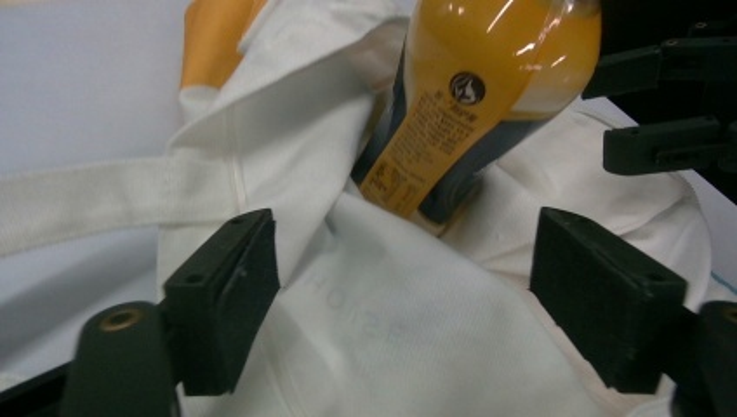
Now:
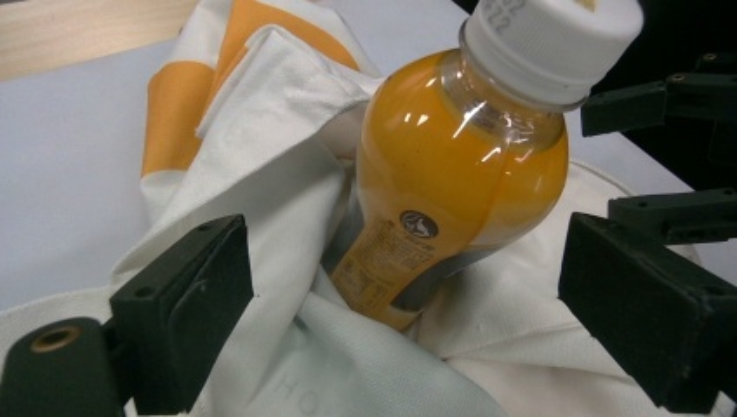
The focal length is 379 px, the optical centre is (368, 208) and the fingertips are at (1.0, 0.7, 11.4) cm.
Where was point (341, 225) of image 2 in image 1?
[374, 134]
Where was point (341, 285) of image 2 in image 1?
[370, 193]
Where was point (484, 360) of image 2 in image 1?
[498, 271]
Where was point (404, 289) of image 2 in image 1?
[436, 184]
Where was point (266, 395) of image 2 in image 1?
[295, 290]
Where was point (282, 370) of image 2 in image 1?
[311, 270]
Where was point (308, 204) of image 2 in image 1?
[343, 115]
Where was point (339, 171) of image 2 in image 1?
[371, 93]
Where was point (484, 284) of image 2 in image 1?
[502, 198]
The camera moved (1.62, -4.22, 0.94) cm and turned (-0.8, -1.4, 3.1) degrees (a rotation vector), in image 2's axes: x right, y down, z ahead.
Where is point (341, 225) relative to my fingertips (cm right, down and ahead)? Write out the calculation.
Match in image 1: (374, 134)
Lens distortion: small
Corrected for the turn = (374, 134) rotated by (0.8, 1.4, -3.1) degrees = (379, 128)
Shift in y = 128 - 225 = -97 px
Pixels from centre = 128 - 208 = -80 px
Depth = (focal length * move down - pixels from centre * move ahead) / shift = (379 * (-4.22) - (-80) * 0.94) / (-97) = (-1599.38 - (-75.2)) / (-97) = -1524.18 / (-97) = 15.7 cm
Right of the camera = (x - centre x) * depth / focal length = (341 - 368) * 15.7 / 379 = -1.1 cm
Down from the camera = (y - centre y) * depth / focal length = (225 - 208) * 15.7 / 379 = 0.7 cm
From the fingertips = (right, down, depth) - fingertips = (-1.1, 0.7, 15.7) - (1.0, 0.7, 11.4) = (-2.1, 0.0, 4.3) cm
Would closing now pinch that exact spot? no
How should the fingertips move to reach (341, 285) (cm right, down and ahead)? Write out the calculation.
Match in image 1: (370, 193)
Lens distortion: small
Corrected for the turn = (370, 193) rotated by (0.8, 1.4, -3.1) degrees = (378, 187)
Shift in y = 187 - 285 = -98 px
Pixels from centre = 187 - 208 = -21 px
Depth = (focal length * move down - pixels from centre * move ahead) / shift = (379 * (-4.22) - (-21) * 0.94) / (-98) = (-1599.38 - (-19.74)) / (-98) = -1579.64 / (-98) = 16.1 cm
Right of the camera = (x - centre x) * depth / focal length = (341 - 368) * 16.1 / 379 = -1.1 cm
Down from the camera = (y - centre y) * depth / focal length = (285 - 208) * 16.1 / 379 = 3.3 cm
From the fingertips = (right, down, depth) - fingertips = (-1.1, 3.3, 16.1) - (1.0, 0.7, 11.4) = (-2.1, 2.6, 4.7) cm
Would closing now pinch that exact spot? no
